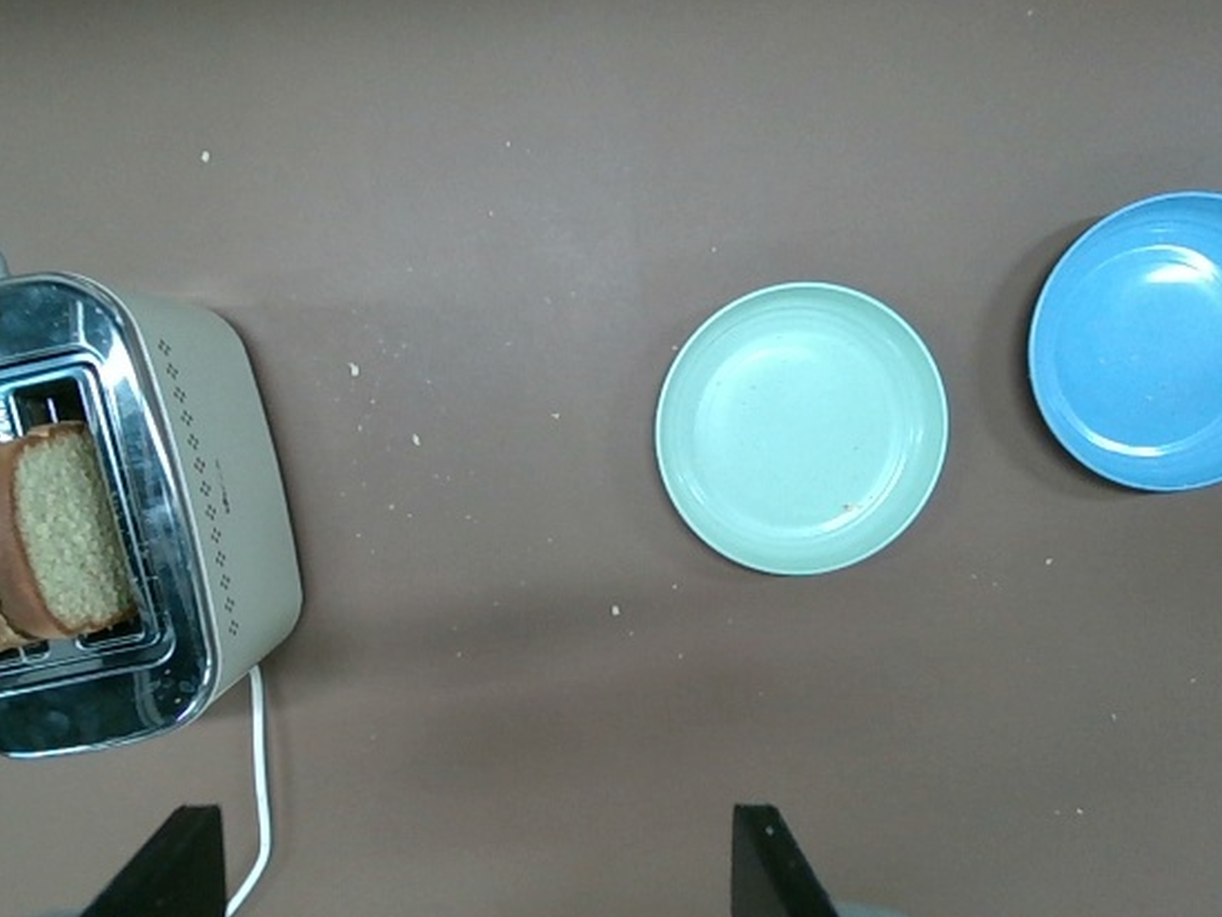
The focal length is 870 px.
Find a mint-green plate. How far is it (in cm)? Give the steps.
Position in the image: (802, 415)
Edge pixels: (657, 428), (947, 428)
Span in pixels = 947 − 657 = 290 px
Actual span ≈ 19.8 cm
Depth = focal length × actual span / span in pixels = 870 × 19.8 / 290 = 59.4 cm
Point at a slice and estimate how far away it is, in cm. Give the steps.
Position in the image: (54, 553)
Edge pixels: (24, 437), (75, 633)
Span in pixels = √((75 − 24)² + (633 − 437)²) = 203 px
Actual span ≈ 9.8 cm
Depth = focal length × actual span / span in pixels = 870 × 9.8 / 203 = 42.0 cm
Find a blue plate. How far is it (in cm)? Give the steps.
Position in the image: (1134, 352)
Edge pixels: (1134, 205), (1134, 486)
Span in pixels = 486 − 205 = 281 px
Actual span ≈ 18.9 cm
Depth = focal length × actual span / span in pixels = 870 × 18.9 / 281 = 58.5 cm
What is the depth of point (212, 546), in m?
0.472
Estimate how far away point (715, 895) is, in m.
0.652
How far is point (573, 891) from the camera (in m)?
0.653
